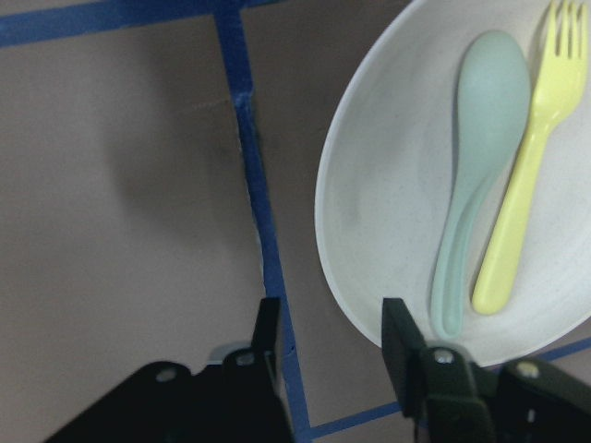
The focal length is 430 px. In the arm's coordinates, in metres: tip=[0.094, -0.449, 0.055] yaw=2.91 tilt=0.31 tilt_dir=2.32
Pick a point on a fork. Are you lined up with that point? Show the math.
Fork: pixel (559, 89)
Spot straight below the gripper: (296, 255)
Offset right in the image: about 0.119 m
Offset up in the image: about 0.074 m
Image right, in the arm's axes = (cos(yaw), sin(yaw)) = (cos(2.91), sin(2.91)) = (-0.973, 0.230)
Image up, in the arm's axes = (-sin(yaw), cos(yaw)) = (-0.230, -0.973)
Move = offset right * image right + offset up * image up = 0.119 * (-0.973, 0.230) + 0.074 * (-0.230, -0.973) = (-0.133, -0.045) m
Target = tip + move = (0.094, -0.449) + (-0.133, -0.045) = (-0.039, -0.494) m
Distance to move = sqrt((-0.133)^2 + (-0.045)^2) = 0.140 m
Lined up (within 0.02 m)? 0.140 >= 0.02, so no
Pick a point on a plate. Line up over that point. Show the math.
Plate: pixel (384, 182)
Spot straight below the gripper: (296, 255)
Offset right in the image: about 0.045 m
Offset up in the image: about 0.032 m
Image right, in the arm's axes = (cos(yaw), sin(yaw)) = (cos(2.91), sin(2.91)) = (-0.973, 0.230)
Image up, in the arm's axes = (-sin(yaw), cos(yaw)) = (-0.230, -0.973)
Move = offset right * image right + offset up * image up = 0.045 * (-0.973, 0.230) + 0.032 * (-0.230, -0.973) = (-0.051, -0.021) m
Target = tip + move = (0.094, -0.449) + (-0.051, -0.021) = (0.043, -0.470) m
Distance to move = sqrt((-0.051)^2 + (-0.021)^2) = 0.055 m
Lined up before the move (within 0.02 m)? 0.055 >= 0.02, so no
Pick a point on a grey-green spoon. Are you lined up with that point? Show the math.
Grey-green spoon: pixel (493, 85)
Spot straight below the gripper: (296, 255)
Offset right in the image: about 0.088 m
Offset up in the image: about 0.077 m
Image right, in the arm's axes = (cos(yaw), sin(yaw)) = (cos(2.91), sin(2.91)) = (-0.973, 0.230)
Image up, in the arm's axes = (-sin(yaw), cos(yaw)) = (-0.230, -0.973)
Move = offset right * image right + offset up * image up = 0.088 * (-0.973, 0.230) + 0.077 * (-0.230, -0.973) = (-0.103, -0.055) m
Target = tip + move = (0.094, -0.449) + (-0.103, -0.055) = (-0.009, -0.504) m
Distance to move = sqrt((-0.103)^2 + (-0.055)^2) = 0.117 m
Lined up (within 0.02 m)? 0.117 >= 0.02, so no
